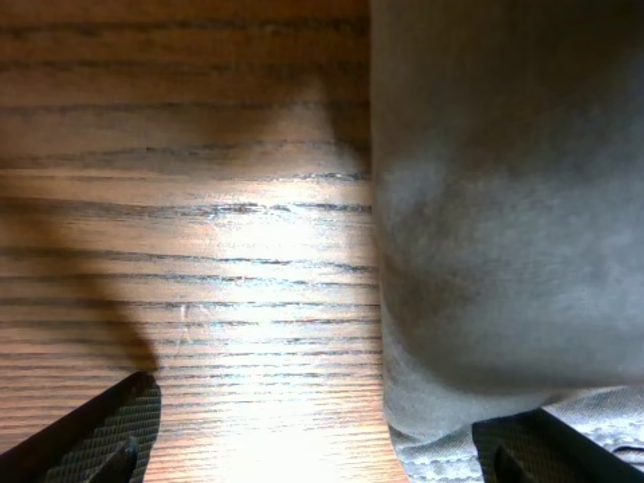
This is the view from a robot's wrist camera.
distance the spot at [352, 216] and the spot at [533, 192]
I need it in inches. Best guess: 1.2 inches.
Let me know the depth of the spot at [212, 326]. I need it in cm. I'd estimate 9.2 centimeters.
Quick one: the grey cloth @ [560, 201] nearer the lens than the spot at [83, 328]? Yes
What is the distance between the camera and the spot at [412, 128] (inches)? That's 2.4 inches.
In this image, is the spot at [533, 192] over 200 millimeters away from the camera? No
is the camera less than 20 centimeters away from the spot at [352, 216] Yes
